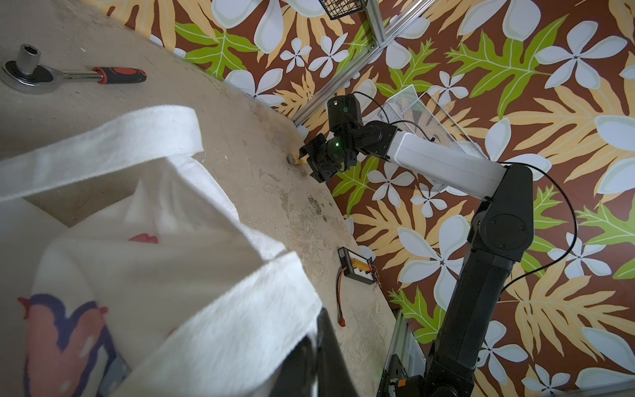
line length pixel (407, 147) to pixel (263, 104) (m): 0.464
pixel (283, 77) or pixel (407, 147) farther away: pixel (283, 77)
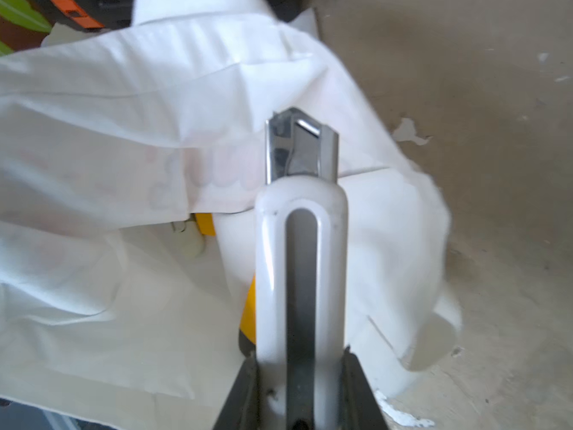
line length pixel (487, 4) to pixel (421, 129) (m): 0.113
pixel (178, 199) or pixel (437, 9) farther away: pixel (437, 9)
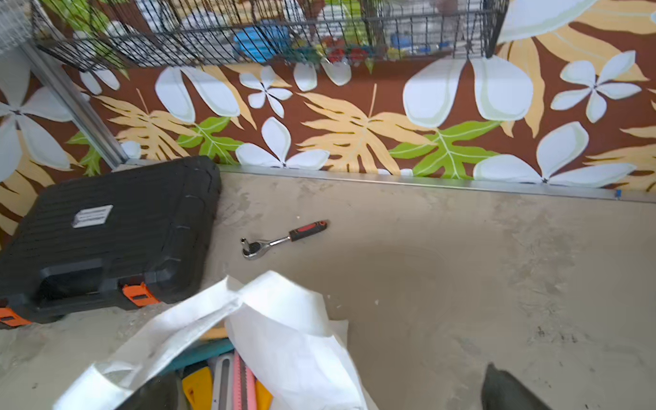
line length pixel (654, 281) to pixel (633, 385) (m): 0.145
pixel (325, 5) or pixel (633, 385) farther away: pixel (325, 5)
